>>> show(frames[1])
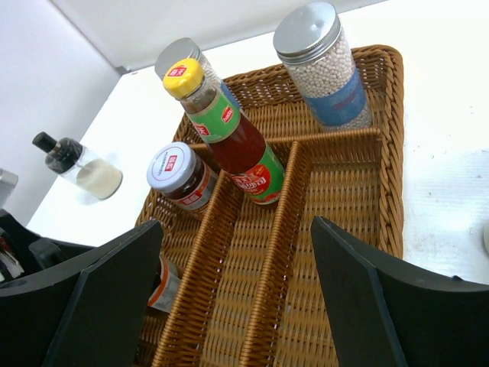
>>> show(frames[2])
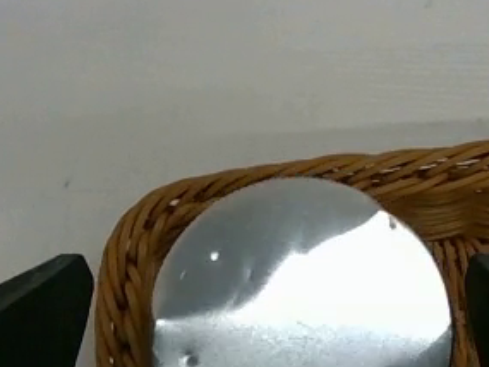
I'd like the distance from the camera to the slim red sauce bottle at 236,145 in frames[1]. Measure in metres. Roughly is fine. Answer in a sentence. The slim red sauce bottle at 236,145 in frames[1] sits about 0.27 m away.
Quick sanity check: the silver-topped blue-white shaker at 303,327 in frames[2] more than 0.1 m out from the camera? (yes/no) Yes.
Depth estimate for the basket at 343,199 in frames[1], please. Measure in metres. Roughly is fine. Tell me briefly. Around 0.32 m.
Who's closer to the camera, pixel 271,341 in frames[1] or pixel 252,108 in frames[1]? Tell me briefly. Closer: pixel 271,341 in frames[1]
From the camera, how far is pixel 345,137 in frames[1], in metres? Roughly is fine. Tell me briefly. 0.30 m or so.
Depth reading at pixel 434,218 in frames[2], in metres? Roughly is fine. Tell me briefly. Maybe 0.26 m.
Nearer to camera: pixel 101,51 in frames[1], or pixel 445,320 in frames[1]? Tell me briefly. Closer: pixel 445,320 in frames[1]
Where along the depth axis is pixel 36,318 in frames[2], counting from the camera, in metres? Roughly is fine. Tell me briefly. Depth: 0.13 m.
